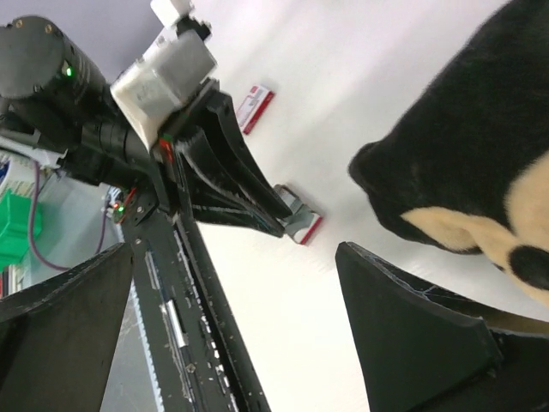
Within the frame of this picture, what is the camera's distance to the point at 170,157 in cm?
24.4

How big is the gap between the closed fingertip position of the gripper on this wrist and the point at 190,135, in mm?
117

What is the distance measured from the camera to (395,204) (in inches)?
10.64

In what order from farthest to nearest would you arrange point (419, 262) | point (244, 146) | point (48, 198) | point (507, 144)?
point (48, 198), point (419, 262), point (244, 146), point (507, 144)

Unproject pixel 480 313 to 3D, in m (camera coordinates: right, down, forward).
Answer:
(0.043, 0.023, 0.082)

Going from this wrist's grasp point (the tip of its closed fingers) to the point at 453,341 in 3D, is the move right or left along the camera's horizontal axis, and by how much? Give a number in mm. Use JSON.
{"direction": "right", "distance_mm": 51}

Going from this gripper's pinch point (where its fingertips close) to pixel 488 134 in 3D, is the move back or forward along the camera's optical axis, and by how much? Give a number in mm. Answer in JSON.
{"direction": "forward", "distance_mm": 34}

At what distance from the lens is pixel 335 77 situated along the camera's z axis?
45.5 cm

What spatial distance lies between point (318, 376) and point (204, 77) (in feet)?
0.986

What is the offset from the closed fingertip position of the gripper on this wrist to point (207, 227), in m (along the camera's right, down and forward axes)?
(-0.079, 0.014, 0.371)

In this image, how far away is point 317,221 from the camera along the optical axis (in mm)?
412

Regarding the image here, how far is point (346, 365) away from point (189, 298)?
0.233 meters

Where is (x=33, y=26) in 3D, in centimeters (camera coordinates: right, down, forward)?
(-15.1, -11.3, 21.7)

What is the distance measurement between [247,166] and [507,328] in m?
0.234

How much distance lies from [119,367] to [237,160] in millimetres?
436

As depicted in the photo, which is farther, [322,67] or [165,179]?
[322,67]

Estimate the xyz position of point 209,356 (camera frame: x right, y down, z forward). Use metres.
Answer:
(-0.081, 0.186, 0.451)

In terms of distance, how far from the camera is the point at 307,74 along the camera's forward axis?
48.4 centimetres

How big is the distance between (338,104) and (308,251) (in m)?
0.176

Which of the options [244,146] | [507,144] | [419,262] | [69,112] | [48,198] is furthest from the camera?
[48,198]

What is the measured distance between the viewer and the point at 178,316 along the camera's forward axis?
19.70 inches

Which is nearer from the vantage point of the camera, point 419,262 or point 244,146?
point 244,146

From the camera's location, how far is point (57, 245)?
78.2 cm

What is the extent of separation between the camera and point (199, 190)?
0.922 ft

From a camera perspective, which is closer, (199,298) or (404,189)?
(404,189)

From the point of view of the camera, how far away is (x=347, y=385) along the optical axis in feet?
1.150

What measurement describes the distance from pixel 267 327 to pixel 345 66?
0.318 metres
